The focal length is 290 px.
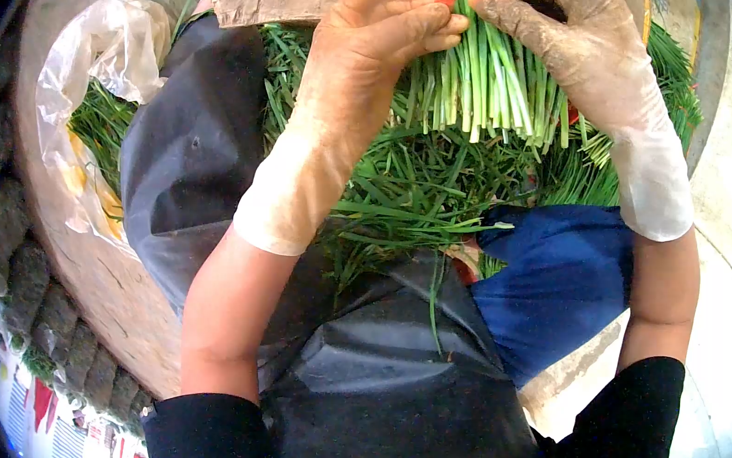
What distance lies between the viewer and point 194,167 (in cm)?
21.4

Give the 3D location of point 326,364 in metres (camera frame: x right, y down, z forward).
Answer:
(-0.042, 0.136, 0.262)

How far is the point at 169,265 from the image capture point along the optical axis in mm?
205

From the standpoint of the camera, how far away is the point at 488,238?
46.2 centimetres

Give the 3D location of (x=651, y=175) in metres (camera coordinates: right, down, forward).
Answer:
(0.150, -0.029, 0.090)

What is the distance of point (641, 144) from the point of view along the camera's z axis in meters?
0.085

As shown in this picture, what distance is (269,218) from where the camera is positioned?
17.7 centimetres

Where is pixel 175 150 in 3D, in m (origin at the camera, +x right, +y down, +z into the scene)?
(-0.173, -0.069, 0.206)

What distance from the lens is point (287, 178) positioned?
16.5 cm

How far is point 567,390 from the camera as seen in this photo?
85.5cm

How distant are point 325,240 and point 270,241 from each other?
0.153 m

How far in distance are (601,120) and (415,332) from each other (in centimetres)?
26.7

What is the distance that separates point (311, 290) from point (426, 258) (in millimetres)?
165

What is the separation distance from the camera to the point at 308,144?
156 mm

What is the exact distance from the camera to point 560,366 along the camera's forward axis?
0.959 m
